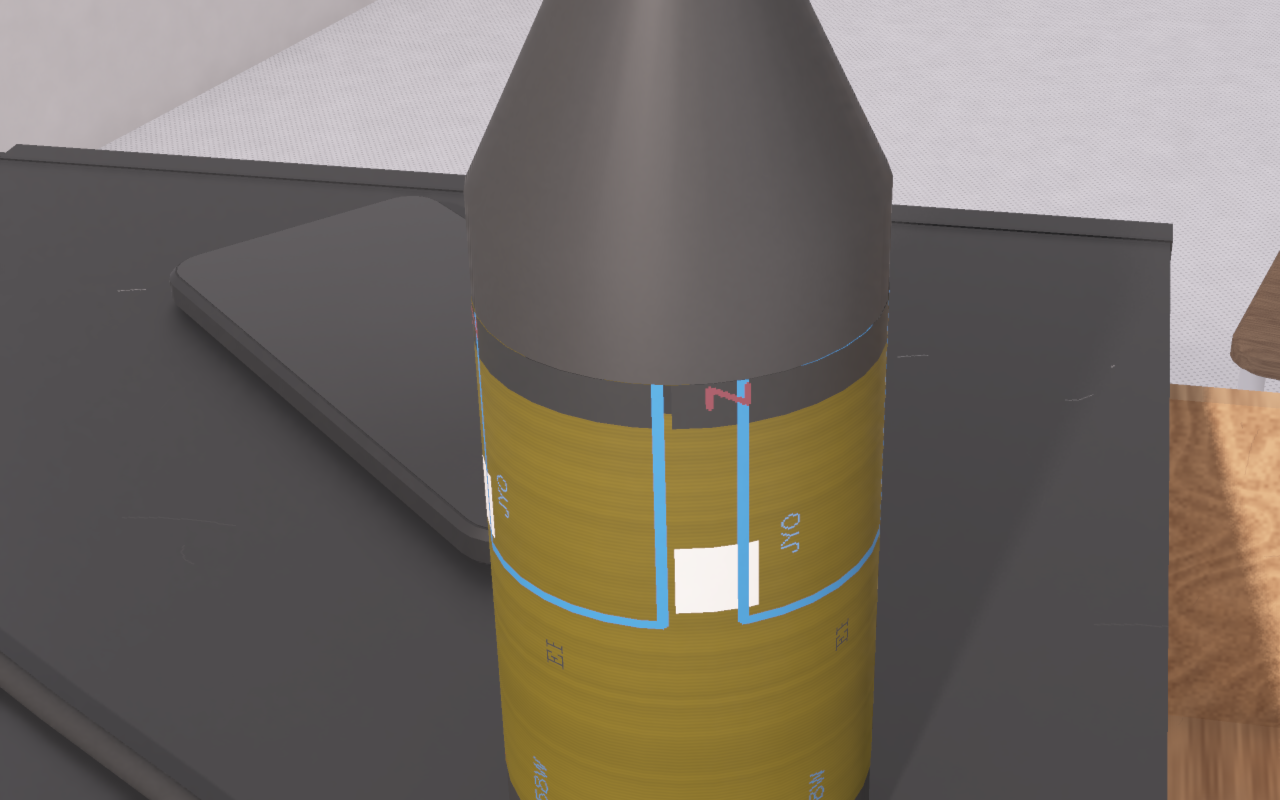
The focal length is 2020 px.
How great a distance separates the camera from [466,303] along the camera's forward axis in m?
0.46

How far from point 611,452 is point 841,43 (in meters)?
4.19

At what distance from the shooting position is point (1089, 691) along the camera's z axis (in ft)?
1.12

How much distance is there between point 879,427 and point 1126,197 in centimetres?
346.0

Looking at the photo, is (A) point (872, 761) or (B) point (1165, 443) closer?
(A) point (872, 761)

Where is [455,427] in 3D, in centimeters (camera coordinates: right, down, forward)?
(-3.7, 0.6, 40.9)

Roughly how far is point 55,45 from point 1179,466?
3.55m

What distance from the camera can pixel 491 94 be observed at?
162.75 inches

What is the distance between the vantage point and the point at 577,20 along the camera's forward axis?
24.2 cm

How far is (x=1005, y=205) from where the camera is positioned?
359.2cm

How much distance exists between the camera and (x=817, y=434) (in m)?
0.26

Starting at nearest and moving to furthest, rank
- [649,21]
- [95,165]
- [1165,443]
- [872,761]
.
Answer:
1. [649,21]
2. [872,761]
3. [1165,443]
4. [95,165]

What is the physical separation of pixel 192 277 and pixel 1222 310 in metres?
2.94

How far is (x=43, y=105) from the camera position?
377.4cm

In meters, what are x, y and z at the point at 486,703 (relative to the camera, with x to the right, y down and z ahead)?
(-0.026, 0.052, 0.344)

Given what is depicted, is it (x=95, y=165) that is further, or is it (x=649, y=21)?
(x=95, y=165)

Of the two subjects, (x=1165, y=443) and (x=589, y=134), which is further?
(x=1165, y=443)

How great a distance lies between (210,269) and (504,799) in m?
0.20

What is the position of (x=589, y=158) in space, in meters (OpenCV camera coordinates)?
(-0.006, -0.029, 0.241)

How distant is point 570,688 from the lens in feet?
0.91

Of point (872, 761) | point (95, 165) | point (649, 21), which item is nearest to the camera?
point (649, 21)

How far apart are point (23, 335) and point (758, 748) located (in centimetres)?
25.6

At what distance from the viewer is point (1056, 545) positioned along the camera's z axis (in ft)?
1.25
